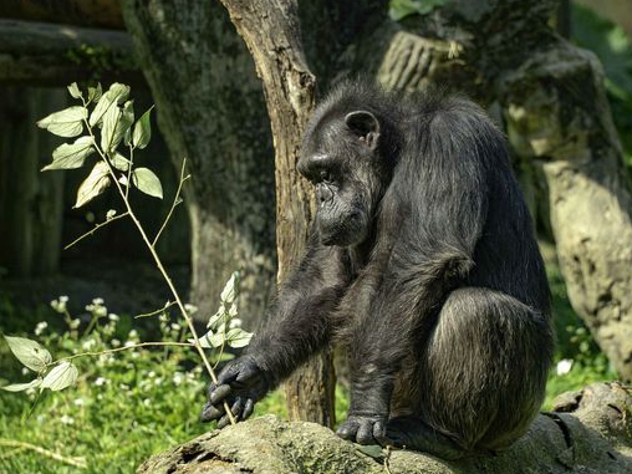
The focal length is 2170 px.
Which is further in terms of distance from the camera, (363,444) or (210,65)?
(210,65)

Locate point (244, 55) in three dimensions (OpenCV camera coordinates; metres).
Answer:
(-0.55, -1.41, 16.81)

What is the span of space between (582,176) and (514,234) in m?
7.31

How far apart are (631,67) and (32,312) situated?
15.8m

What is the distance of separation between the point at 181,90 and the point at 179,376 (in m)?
2.61

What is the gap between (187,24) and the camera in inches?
654

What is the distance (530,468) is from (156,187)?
2.42 m

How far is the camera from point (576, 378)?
18.1m

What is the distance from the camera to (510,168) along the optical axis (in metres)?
11.7

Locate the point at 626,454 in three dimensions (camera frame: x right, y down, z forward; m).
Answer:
(1.72, 1.21, 12.02)

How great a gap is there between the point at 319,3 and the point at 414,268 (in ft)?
23.0

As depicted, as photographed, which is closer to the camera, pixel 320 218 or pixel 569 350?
pixel 320 218

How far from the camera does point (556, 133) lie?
729 inches

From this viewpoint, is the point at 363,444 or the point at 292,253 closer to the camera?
the point at 363,444

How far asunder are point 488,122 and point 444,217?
3.01 ft

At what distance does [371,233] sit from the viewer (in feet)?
38.8

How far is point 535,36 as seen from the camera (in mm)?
18232

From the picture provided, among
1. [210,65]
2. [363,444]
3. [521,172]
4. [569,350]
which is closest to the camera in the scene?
[363,444]

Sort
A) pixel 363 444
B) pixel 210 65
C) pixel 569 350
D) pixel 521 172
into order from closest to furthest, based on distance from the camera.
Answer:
pixel 363 444, pixel 210 65, pixel 569 350, pixel 521 172

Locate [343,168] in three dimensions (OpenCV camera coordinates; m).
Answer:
(0.15, -0.37, 11.79)

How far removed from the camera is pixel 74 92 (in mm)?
10930

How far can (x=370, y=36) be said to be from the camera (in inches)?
703

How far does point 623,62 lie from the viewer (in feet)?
110
